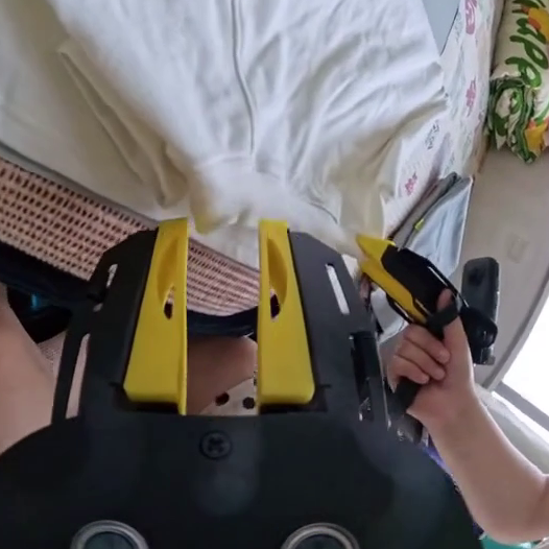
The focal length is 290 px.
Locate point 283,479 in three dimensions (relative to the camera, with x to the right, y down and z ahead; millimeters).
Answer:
(3, 39, 50)

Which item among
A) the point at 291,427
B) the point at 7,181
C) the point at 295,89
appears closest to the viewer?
the point at 291,427

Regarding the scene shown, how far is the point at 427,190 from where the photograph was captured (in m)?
0.769

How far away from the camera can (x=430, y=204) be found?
0.724 meters

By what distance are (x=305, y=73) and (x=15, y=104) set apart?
0.244 meters

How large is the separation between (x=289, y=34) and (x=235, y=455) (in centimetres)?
28.2

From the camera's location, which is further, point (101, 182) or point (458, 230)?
point (458, 230)

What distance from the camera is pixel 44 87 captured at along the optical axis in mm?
114

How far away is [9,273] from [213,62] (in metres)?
0.246

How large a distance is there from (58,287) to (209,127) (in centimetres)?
19.8

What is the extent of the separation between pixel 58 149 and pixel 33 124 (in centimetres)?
2.4

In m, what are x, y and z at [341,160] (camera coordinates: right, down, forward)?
(0.087, -0.137, 0.344)

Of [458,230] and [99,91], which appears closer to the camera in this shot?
[99,91]

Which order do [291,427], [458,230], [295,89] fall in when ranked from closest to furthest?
1. [291,427]
2. [295,89]
3. [458,230]

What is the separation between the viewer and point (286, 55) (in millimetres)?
212

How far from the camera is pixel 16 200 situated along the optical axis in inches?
5.84

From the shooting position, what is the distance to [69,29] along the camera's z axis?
0.102 m

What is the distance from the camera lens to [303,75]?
0.235m

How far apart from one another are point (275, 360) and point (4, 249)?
0.241 m

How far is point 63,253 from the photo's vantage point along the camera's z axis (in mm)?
203

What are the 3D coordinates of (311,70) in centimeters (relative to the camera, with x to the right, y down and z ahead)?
(4.2, -19.1, 23.7)

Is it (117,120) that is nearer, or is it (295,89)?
(117,120)

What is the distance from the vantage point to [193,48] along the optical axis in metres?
0.161
